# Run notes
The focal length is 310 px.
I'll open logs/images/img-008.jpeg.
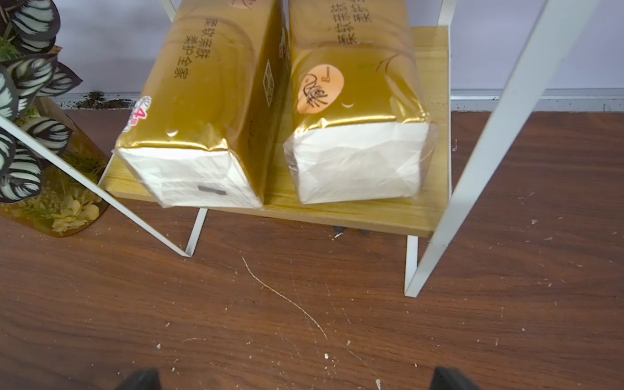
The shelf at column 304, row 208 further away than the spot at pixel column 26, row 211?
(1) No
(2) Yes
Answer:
(1)
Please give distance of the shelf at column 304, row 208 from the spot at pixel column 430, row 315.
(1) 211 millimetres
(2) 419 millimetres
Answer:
(1)
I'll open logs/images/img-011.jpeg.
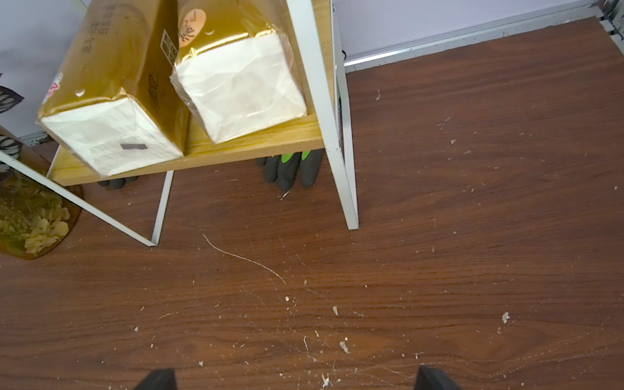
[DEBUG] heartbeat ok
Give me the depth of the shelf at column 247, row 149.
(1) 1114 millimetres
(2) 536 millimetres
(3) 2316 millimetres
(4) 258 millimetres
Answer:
(4)
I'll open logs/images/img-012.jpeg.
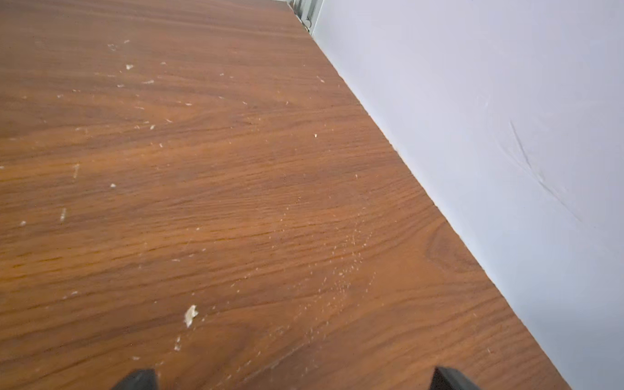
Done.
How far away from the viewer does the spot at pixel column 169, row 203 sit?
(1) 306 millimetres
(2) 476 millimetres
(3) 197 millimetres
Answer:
(3)
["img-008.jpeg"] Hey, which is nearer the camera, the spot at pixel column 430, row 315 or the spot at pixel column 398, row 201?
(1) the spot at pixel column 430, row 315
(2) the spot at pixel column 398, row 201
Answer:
(2)
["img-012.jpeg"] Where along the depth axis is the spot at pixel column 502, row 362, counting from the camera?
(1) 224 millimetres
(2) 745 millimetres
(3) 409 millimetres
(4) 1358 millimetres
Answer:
(1)
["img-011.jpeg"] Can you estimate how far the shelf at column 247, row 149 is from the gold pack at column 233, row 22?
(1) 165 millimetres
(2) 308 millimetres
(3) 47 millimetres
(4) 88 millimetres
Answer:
(4)
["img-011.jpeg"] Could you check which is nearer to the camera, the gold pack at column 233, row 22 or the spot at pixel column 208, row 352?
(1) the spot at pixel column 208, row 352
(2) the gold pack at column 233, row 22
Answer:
(2)
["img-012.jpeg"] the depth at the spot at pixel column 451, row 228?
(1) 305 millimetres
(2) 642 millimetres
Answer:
(1)
